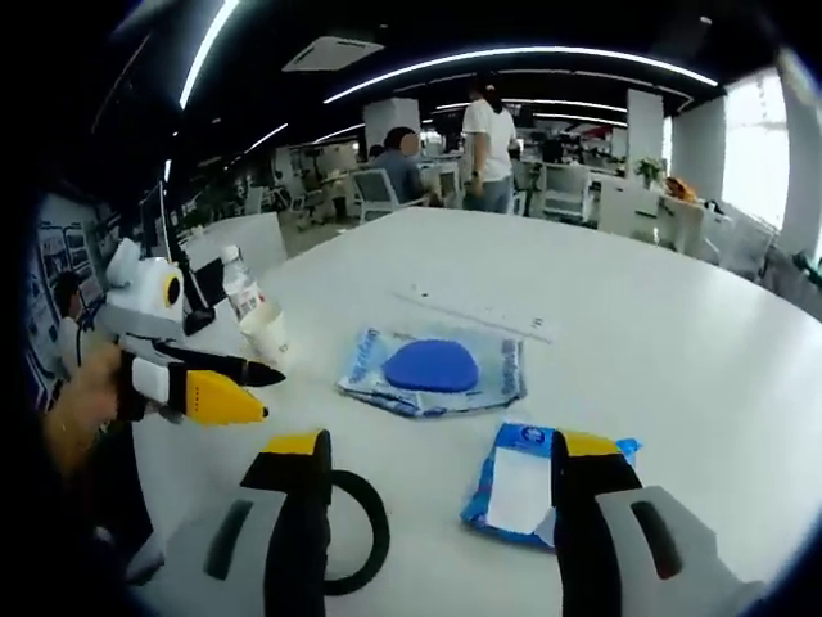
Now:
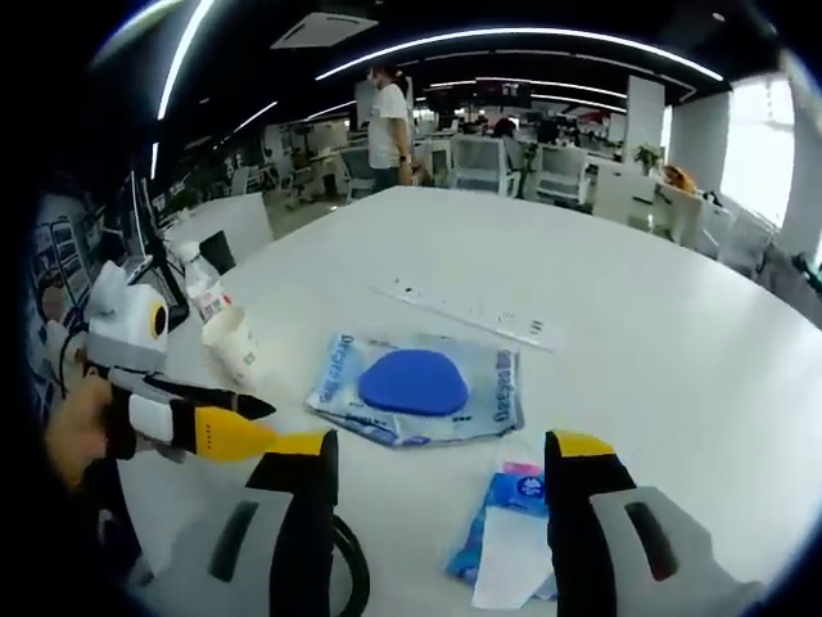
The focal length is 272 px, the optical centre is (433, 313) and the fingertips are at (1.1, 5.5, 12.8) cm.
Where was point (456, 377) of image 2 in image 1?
[469, 360]
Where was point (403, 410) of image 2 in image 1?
[423, 388]
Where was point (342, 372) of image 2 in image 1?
[369, 359]
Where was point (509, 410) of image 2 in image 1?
[514, 383]
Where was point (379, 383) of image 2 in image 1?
[402, 367]
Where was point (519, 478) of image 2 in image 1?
[523, 428]
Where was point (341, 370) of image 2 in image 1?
[367, 358]
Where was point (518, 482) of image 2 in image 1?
[522, 430]
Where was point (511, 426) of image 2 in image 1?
[515, 396]
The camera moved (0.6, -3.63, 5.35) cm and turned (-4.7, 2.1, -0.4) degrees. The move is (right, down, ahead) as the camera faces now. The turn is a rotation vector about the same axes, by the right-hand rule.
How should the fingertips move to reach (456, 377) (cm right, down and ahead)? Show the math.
Match in image 1: (469, 360)
Lens distortion: small
Without the rotation = (469, 360) rotated by (4.7, -2.1, 0.4) degrees = (458, 337)
Disparity in y = 337 - 377 = -40 px
Pixels from centre = 337 - 313 = 24 px
Depth = (focal length * move down - pixels from centre * move ahead) / disparity = (272 * (-3.63) - 24 * 5.35) / (-40) = (-987.36 - 128.4) / (-40) = -1115.76 / (-40) = 27.9 cm
Right of the camera = (x - centre x) * depth / focal length = (456 - 433) * 27.9 / 272 = 2.4 cm
Down from the camera = (y - centre y) * depth / focal length = (377 - 313) * 27.9 / 272 = 6.6 cm
Offset = (right, down, depth) - fingertips = (2.4, 6.6, 27.9) - (1.1, 5.5, 12.8) = (1.3, 1.1, 15.1) cm
Would closing now pinch that exact spot? no
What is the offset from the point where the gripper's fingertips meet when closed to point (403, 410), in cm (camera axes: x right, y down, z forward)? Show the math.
Match in image 1: (423, 388)
Lens distortion: too large to triangulate
Depth: about 25.2 cm
Right of the camera: about -2.9 cm
Down from the camera: about 9.4 cm
Offset = (right, down, depth) - fingertips = (-2.9, 9.4, 25.2) - (1.1, 5.5, 12.8) = (-4.0, 3.9, 12.4) cm
Would closing now pinch that exact spot? no
